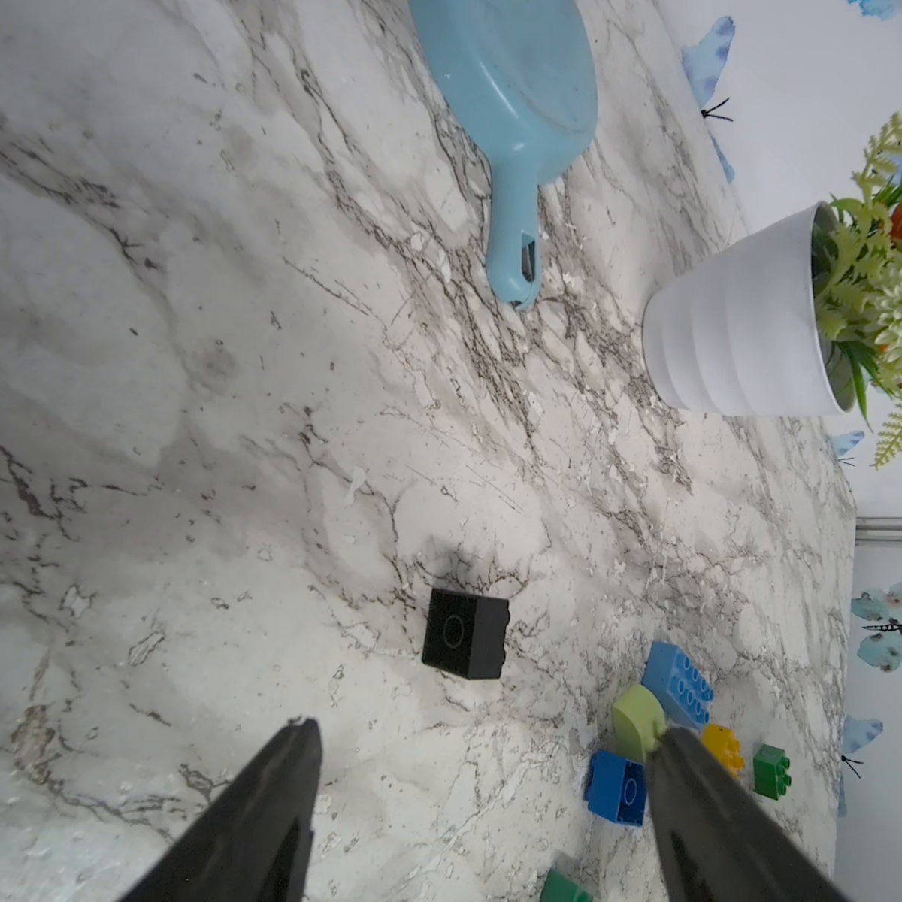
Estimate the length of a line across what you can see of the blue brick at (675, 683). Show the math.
Actual size: about 6.9 cm
Endpoints: (650, 651), (707, 724)
Apparent size = sqrt((707 - 650)^2 + (724 - 651)^2) = 93 px
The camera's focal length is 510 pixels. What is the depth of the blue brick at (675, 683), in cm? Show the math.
Distance from the camera = focal length * actual size / apparent size = 510 * 6.9 / 93 = 37.8 cm
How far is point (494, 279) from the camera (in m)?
0.271
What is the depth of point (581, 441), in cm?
32.5
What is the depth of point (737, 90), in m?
0.463
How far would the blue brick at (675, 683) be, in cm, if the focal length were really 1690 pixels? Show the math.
Distance from the camera = focal length * actual size / apparent size = 1690 * 6.9 / 93 = 125.4 cm
